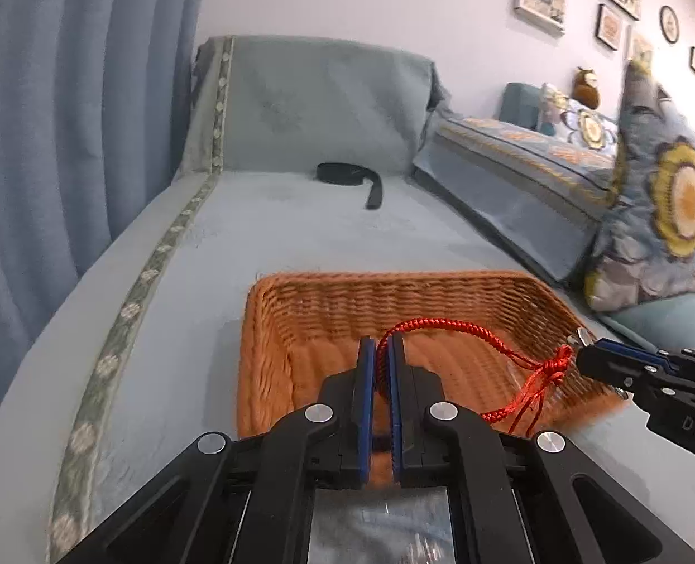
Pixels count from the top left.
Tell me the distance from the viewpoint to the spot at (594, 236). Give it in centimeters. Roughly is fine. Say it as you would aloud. Forty-four centimetres
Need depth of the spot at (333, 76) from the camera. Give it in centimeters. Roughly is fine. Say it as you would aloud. Ninety-four centimetres
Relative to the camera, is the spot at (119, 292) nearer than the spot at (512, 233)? Yes
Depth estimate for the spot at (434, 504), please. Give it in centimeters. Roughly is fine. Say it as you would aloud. Nineteen centimetres
